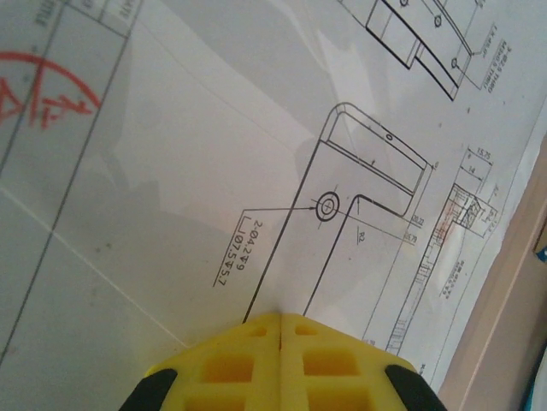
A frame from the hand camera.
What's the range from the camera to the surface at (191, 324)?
0.073 m
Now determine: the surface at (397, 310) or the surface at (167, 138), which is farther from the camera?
the surface at (397, 310)
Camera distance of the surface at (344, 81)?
0.082 m
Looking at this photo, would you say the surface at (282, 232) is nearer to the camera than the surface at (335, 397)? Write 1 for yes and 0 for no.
0
